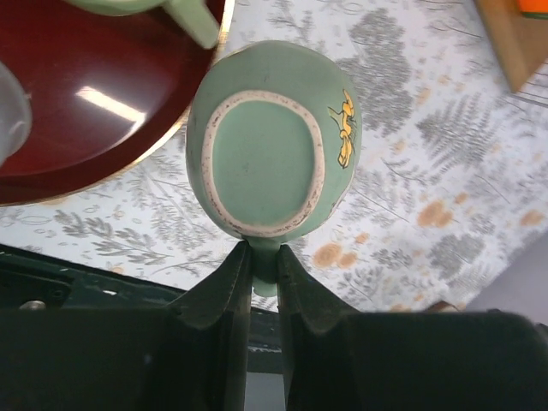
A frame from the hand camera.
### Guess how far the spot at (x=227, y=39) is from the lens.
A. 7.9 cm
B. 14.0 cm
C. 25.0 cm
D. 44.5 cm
C.

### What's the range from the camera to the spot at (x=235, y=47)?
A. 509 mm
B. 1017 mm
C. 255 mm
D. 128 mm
C.

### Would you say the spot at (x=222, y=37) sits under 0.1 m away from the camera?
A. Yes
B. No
B.

